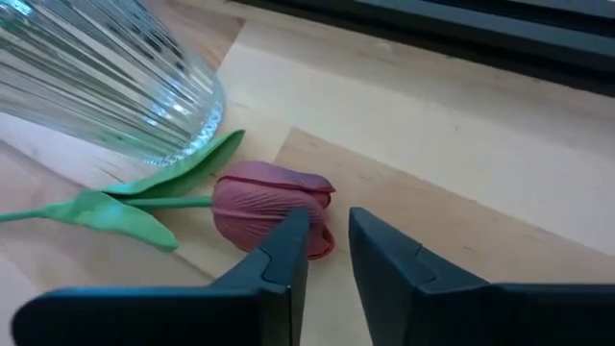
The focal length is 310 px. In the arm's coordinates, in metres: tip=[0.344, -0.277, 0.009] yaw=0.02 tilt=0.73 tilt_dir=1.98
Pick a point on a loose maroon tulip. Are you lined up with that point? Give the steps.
Loose maroon tulip: pixel (269, 204)
Where the gripper would land, going straight down: (345, 228)
Gap right in the image ≈ -0.023 m
Gap up in the image ≈ 0.007 m
Image right, in the arm's axes = (cos(yaw), sin(yaw)) = (cos(0.02), sin(0.02)) = (1.000, 0.020)
Image up, in the arm's axes = (-sin(yaw), cos(yaw)) = (-0.020, 1.000)
Move = gap right × image right + gap up × image up = -0.023 × (1.000, 0.020) + 0.007 × (-0.020, 1.000) = (-0.023, 0.007) m
New position = tip + move = (0.344, -0.277) + (-0.023, 0.007) = (0.321, -0.270) m
Distance to move = √((-0.023)² + 0.007²) = 0.024 m
Lined up (within 0.02 m)? 0.024 ≥ 0.02, so no
